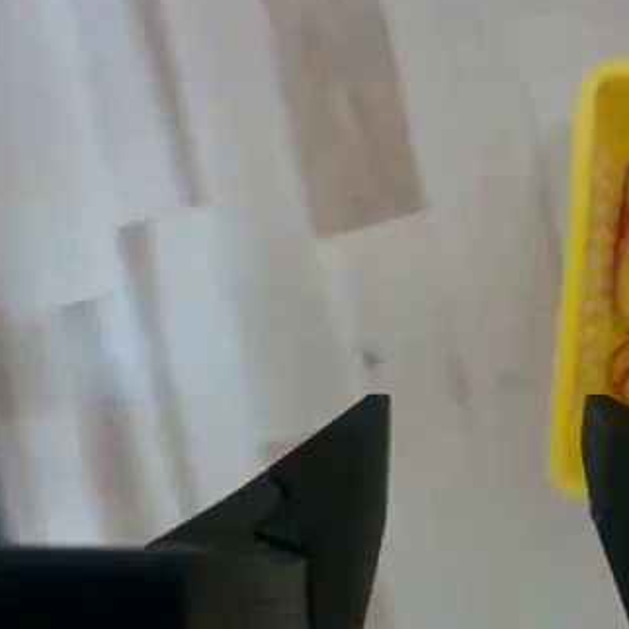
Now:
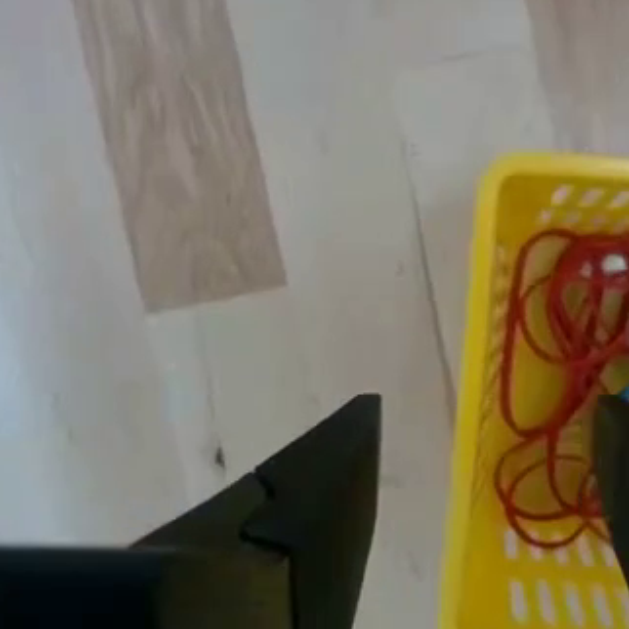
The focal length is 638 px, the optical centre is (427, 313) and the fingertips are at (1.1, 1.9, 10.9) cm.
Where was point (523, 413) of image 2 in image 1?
out of view
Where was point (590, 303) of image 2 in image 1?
out of view
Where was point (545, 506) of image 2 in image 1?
out of view
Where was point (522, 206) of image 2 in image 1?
[621, 116]
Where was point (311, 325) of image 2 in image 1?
[447, 243]
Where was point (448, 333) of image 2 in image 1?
[561, 248]
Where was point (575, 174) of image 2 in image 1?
out of view
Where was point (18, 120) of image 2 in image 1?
[220, 89]
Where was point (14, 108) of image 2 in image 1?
[217, 80]
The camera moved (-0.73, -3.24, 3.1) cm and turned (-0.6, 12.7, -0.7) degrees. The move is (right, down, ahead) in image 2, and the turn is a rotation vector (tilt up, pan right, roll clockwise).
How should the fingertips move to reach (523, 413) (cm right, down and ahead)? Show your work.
In image 1: out of view, so can't triangulate
Depth ≈ 19.4 cm
Right of the camera = (x - centre x) × depth / focal length = (523 - 427) × 19.4 / 638 = 2.9 cm
Down from the camera = (y - centre y) × depth / focal length = (413 - 313) × 19.4 / 638 = 3.0 cm
From the fingertips = (right, down, depth) - fingertips = (2.9, 3.0, 19.4) - (1.1, 1.9, 10.9) = (1.8, 1.1, 8.5) cm
Would the fingertips close on that exact spot? no
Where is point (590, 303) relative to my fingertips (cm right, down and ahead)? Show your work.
In image 1: out of view, so can't triangulate
Depth ≈ 18.7 cm
Right of the camera = (x - centre x) × depth / focal length = (590 - 427) × 18.7 / 638 = 4.8 cm
Down from the camera = (y - centre y) × depth / focal length = (303 - 313) × 18.7 / 638 = -0.3 cm
From the fingertips = (right, down, depth) - fingertips = (4.8, -0.3, 18.7) - (1.1, 1.9, 10.9) = (3.7, -2.2, 7.8) cm
Would the fingertips close on that exact spot? no
